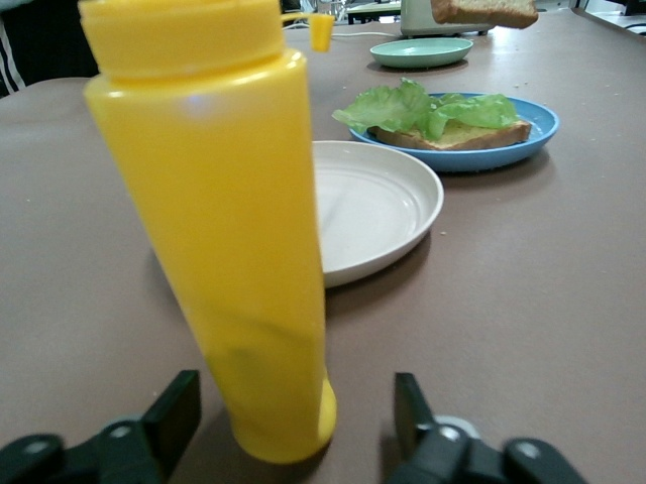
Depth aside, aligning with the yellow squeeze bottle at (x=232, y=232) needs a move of 10 mm to the left and 71 mm up.
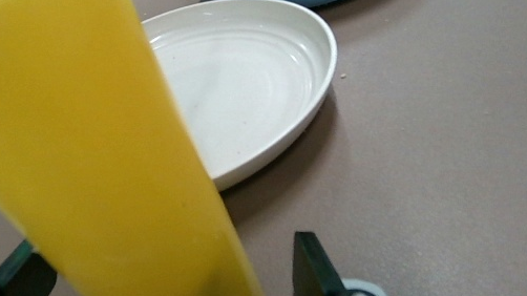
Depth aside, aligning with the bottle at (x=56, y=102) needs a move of 14 mm to the left and 69 mm up.
